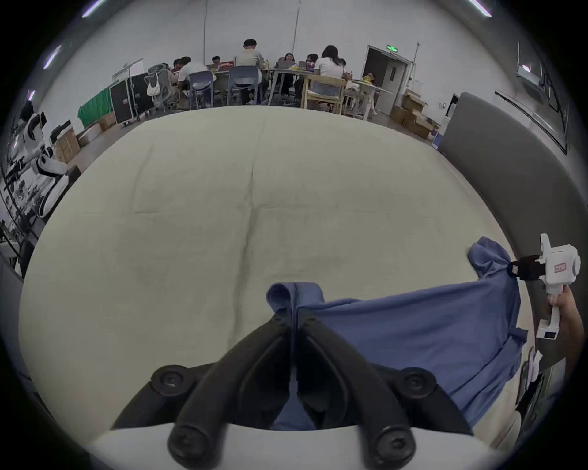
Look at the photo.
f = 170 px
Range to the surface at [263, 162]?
The camera is 36.8cm from the surface at [263, 162].
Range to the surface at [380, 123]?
The camera is 315.3cm from the surface at [380, 123].
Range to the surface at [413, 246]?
The camera is 27.0cm from the surface at [413, 246].
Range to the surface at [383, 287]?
The camera is 21.7cm from the surface at [383, 287].
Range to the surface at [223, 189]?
The camera is 29.8cm from the surface at [223, 189].
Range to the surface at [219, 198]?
The camera is 28.3cm from the surface at [219, 198].
